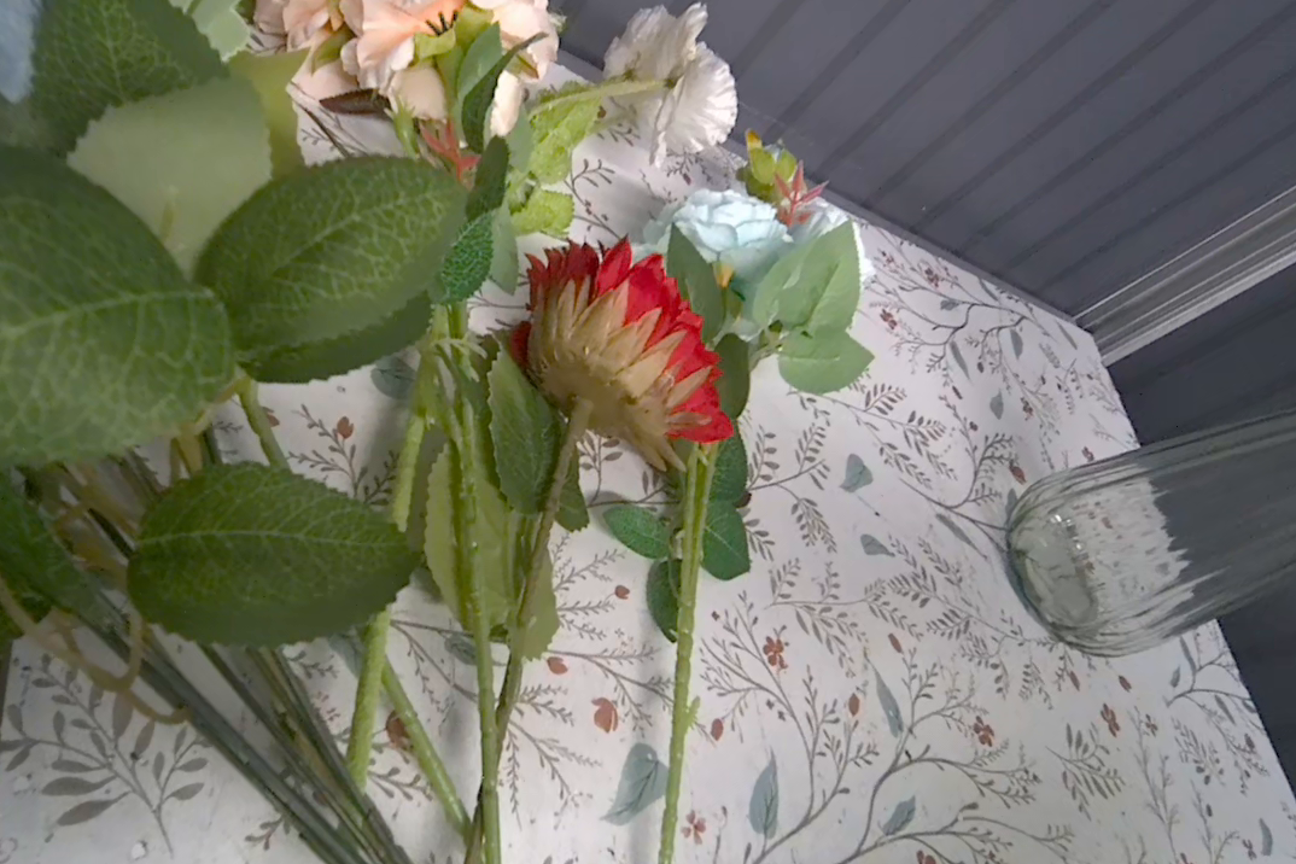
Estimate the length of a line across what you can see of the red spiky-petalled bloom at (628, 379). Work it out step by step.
Real size: about 8.6 cm
Endpoints: (561, 249), (673, 464)
Size in pixels = sqrt((673 - 561)^2 + (464 - 249)^2) = 242 px
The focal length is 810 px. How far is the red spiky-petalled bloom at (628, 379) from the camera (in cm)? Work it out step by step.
Distance from the camera = focal length * real size / size in pixels = 810 * 8.6 / 242 = 28.8 cm
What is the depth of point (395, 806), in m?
0.24
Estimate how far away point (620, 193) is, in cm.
42.6
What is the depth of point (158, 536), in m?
0.14
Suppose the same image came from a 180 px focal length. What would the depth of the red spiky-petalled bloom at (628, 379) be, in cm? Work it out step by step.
Distance from the camera = focal length * real size / size in pixels = 180 * 8.6 / 242 = 6.4 cm
